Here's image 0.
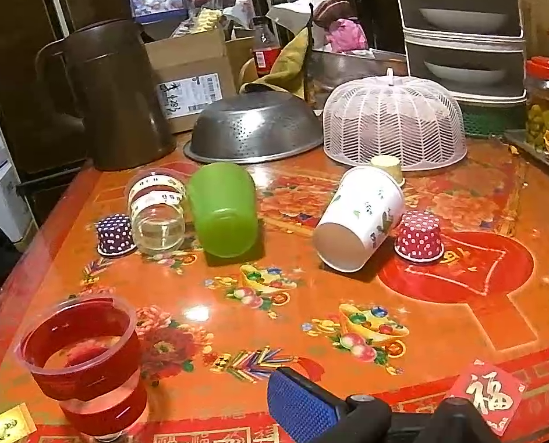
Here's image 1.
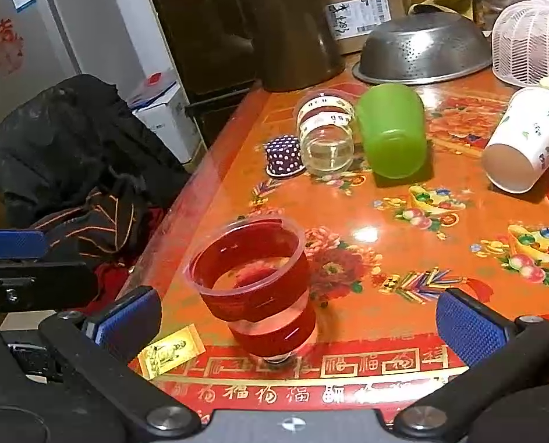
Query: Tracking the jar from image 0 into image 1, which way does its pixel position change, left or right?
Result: right
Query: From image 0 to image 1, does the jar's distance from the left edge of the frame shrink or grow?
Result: grow
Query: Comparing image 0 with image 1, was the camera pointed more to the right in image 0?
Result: yes
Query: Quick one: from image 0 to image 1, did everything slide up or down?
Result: up
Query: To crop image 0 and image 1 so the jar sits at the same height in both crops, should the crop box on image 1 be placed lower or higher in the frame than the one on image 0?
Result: higher
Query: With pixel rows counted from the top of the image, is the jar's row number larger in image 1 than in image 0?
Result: no
